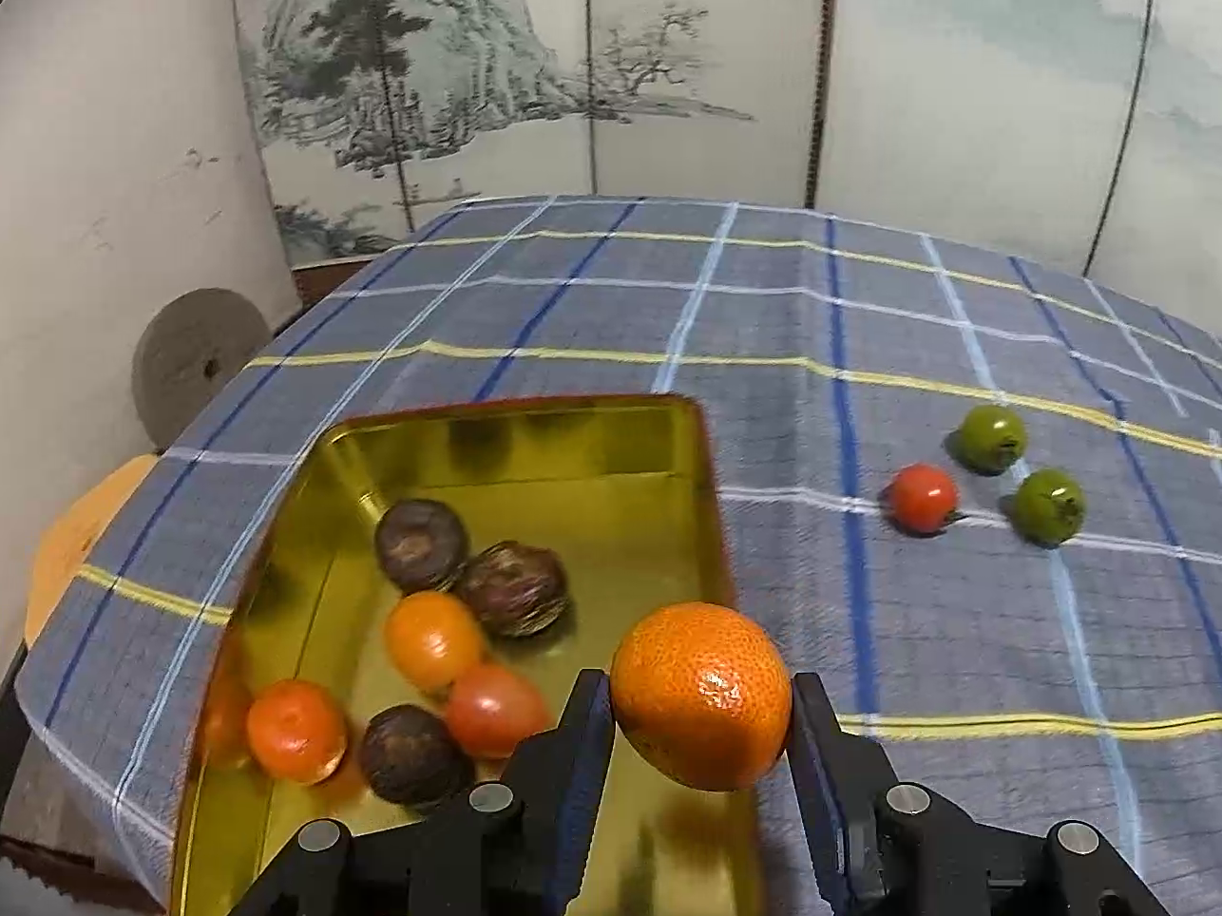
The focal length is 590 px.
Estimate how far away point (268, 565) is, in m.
0.180
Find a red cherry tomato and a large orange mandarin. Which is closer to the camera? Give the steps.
Red cherry tomato: at (923, 494), depth ≈ 24.0 cm
Large orange mandarin: at (696, 678), depth ≈ 10.4 cm
Compare the depths: 10.4 < 24.0
Closer to the camera: large orange mandarin
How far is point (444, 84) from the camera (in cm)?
87.4
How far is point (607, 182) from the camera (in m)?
1.014
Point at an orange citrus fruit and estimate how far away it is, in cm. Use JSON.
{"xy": [295, 725], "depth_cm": 15.4}
